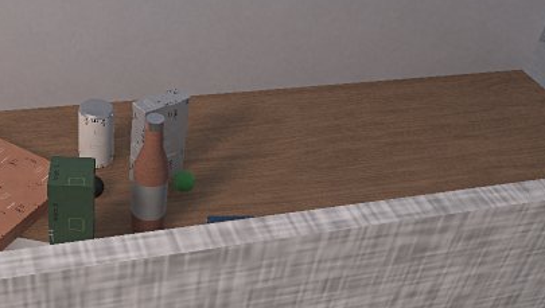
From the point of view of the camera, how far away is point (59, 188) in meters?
1.03

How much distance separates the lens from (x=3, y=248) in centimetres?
115.1

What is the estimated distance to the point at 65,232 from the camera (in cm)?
108.2

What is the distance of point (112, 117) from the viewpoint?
1317mm

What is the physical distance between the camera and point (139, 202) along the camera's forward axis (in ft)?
3.92

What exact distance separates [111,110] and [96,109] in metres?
0.03

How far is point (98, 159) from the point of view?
1349mm

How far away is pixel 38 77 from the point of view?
1452mm

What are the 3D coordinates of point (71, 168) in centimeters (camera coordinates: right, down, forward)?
(-30.2, 2.2, 105.9)

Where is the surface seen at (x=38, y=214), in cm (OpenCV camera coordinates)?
(-40.8, 10.4, 121.7)

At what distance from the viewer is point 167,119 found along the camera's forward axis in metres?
1.29

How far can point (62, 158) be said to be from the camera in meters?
1.08

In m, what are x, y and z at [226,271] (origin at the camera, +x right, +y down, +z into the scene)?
(-0.027, 0.068, 0.418)
